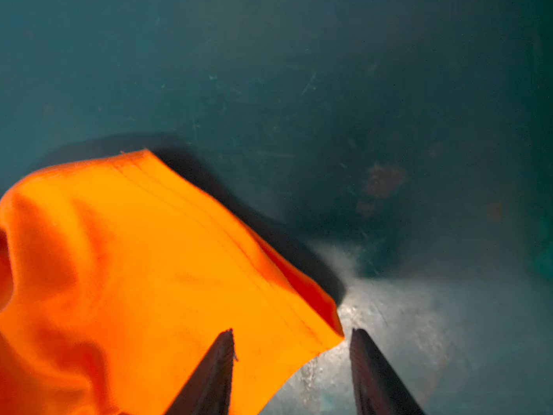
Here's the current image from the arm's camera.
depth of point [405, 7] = 88 mm
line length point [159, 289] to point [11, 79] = 130 mm
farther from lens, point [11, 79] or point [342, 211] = Point [11, 79]
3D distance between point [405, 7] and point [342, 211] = 73 mm
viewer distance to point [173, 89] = 119 mm
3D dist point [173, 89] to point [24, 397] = 181 mm
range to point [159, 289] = 142 mm
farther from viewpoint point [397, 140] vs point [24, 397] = Point [24, 397]
